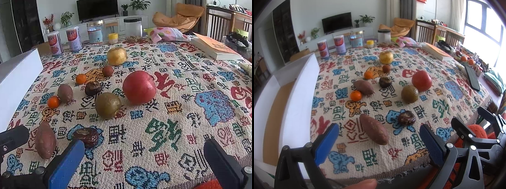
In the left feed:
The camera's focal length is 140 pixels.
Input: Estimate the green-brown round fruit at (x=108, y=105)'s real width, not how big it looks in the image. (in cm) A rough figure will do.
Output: 5 centimeters.
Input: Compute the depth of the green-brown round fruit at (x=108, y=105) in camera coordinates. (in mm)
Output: 239 millimeters.
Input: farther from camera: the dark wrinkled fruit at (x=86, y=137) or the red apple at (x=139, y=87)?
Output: The red apple.
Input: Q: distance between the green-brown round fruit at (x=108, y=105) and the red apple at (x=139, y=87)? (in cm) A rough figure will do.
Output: 7 centimeters.
